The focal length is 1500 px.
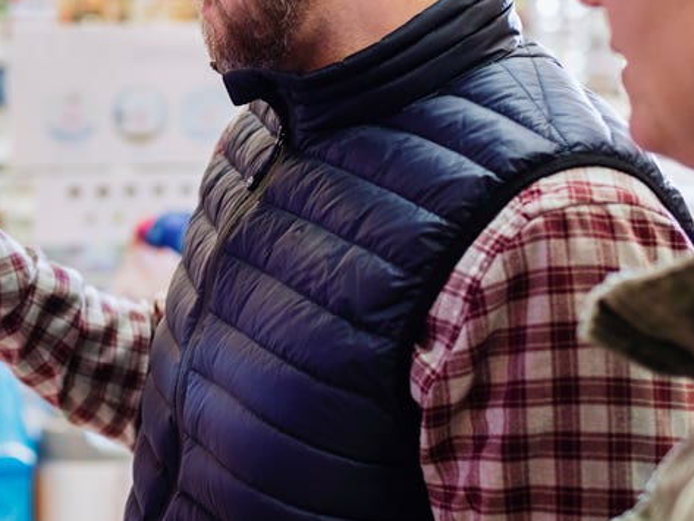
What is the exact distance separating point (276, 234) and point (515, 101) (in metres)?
0.27

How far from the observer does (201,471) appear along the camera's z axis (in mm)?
1448

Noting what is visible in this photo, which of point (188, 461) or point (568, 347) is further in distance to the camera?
point (188, 461)

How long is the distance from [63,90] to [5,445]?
3.74 ft

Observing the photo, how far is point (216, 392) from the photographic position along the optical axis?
145 centimetres

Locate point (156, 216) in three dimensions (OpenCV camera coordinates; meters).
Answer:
(-0.48, -0.11, 3.73)

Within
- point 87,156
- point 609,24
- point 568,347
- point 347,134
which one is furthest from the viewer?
point 87,156

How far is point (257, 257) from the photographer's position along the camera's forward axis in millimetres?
1487

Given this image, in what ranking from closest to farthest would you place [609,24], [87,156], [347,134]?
[609,24]
[347,134]
[87,156]

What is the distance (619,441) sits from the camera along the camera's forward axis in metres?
1.23

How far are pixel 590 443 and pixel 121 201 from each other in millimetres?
2730

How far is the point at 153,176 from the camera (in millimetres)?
3843

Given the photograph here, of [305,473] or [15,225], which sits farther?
[15,225]

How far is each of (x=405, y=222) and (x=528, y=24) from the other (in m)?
9.24

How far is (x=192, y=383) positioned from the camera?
1502 millimetres

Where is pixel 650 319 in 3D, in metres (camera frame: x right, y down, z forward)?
(0.17, 0.03, 0.87)

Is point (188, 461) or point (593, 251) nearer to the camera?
point (593, 251)

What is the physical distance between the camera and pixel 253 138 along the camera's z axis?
67.4 inches

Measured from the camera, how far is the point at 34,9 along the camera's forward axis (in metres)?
11.4

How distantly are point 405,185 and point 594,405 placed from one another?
0.26 metres

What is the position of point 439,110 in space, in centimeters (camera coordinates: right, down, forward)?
(8, -14, 140)

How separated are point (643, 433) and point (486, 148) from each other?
27cm

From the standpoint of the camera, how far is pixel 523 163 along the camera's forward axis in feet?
4.25
